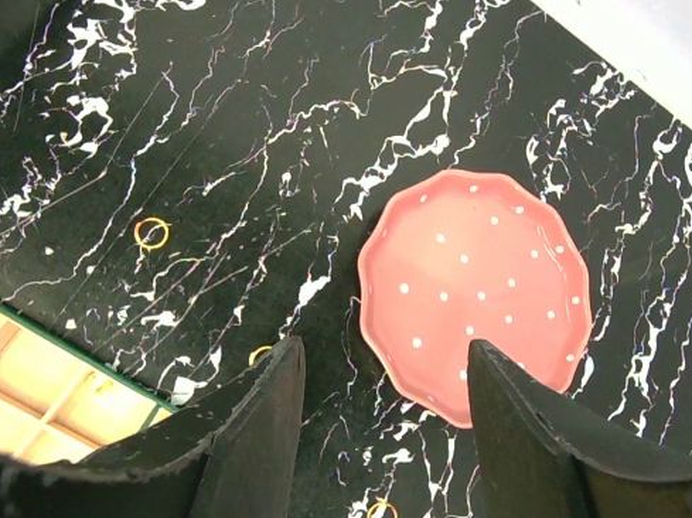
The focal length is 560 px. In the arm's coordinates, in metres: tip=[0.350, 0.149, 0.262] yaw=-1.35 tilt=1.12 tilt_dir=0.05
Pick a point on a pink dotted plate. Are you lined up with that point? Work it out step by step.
Pink dotted plate: pixel (467, 258)
Going straight down, the gripper lands at: (270, 383)
Offset right in the picture ≈ 0.147 m
Offset up in the picture ≈ 0.097 m
Picture right, in the arm's axes = (cos(yaw), sin(yaw)) = (cos(-1.35), sin(-1.35)) = (0.219, -0.976)
Picture up, in the arm's axes = (-sin(yaw), cos(yaw)) = (0.976, 0.219)
Move = offset right · picture right + offset up · picture up = 0.147 · (0.219, -0.976) + 0.097 · (0.976, 0.219) = (0.127, -0.122) m
Target = tip + move = (0.350, 0.149) + (0.127, -0.122) = (0.477, 0.027) m
Distance to move = √(0.127² + (-0.122)²) = 0.176 m
Lined up (within 0.02 m)? 0.176 ≥ 0.02, so no
